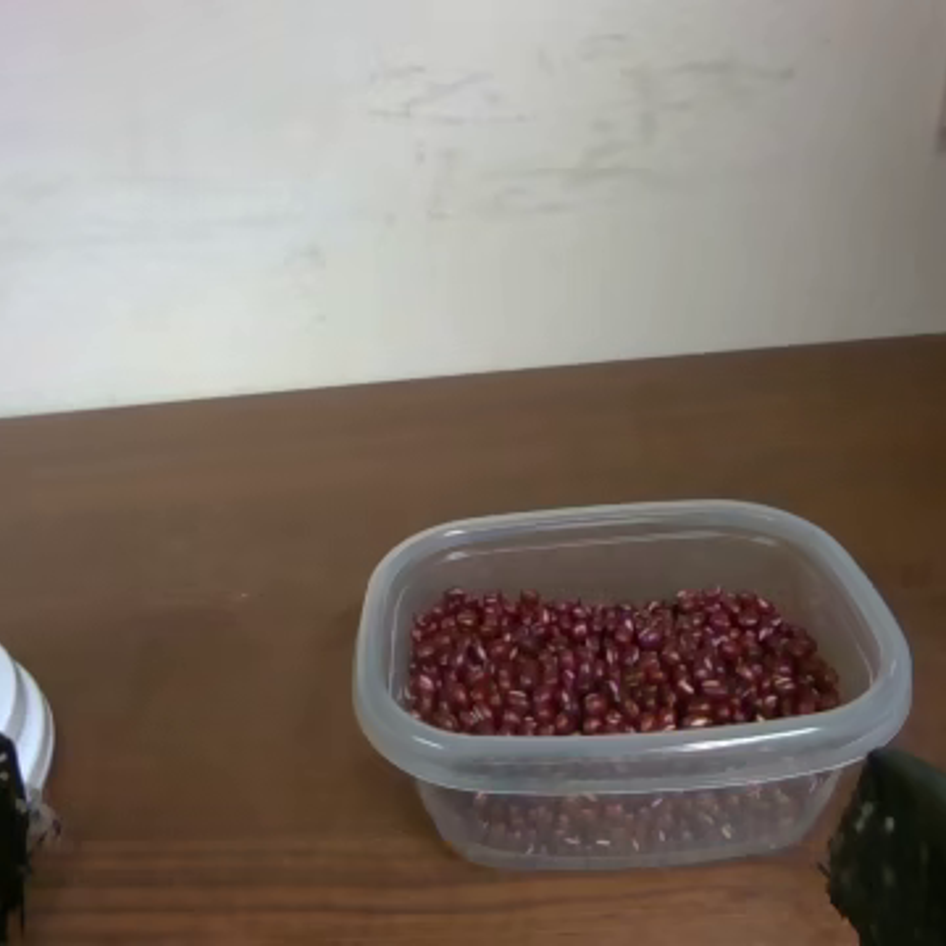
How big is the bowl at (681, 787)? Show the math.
Real size ≈ 15.3 cm
Edge pixels: (356, 699), (910, 672)
Size in pixels = √((910 - 356)² + (699 - 672)²) = 555 px
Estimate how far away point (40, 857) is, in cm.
29.4
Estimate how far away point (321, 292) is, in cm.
59.6
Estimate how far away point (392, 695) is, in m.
0.257
